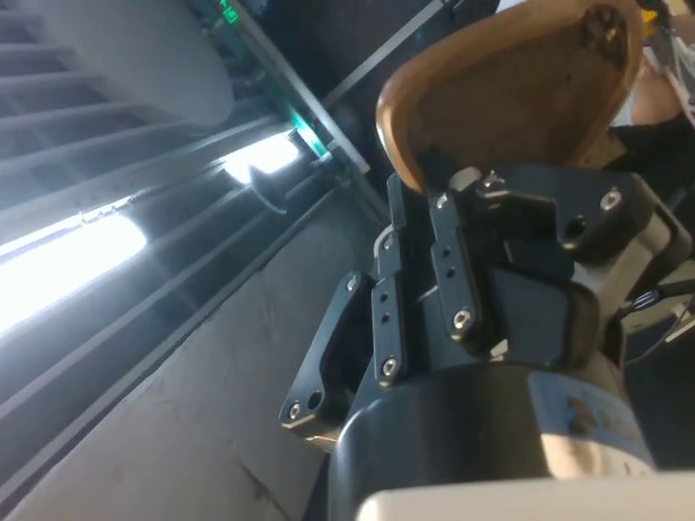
Q: the surface at (174, 304) or the surface at (300, 29) nearer to camera
A: surface at (174, 304)
Q: depth of the surface at (292, 503)
Answer in m. Just the number.
A: 2.5
Q: So how far away from us is the surface at (274, 301) in this picture? Answer in m. Just the number.
A: 3.0
